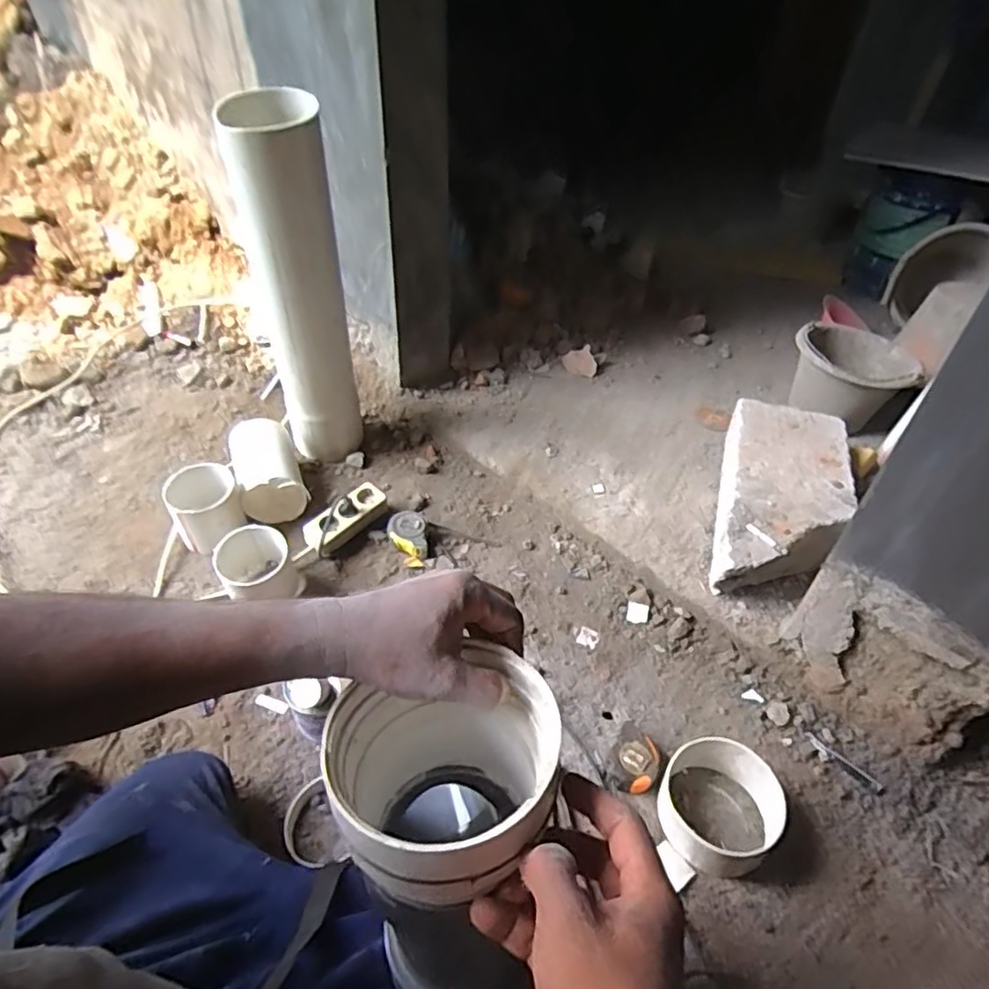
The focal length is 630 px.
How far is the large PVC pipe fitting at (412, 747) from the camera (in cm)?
39.3
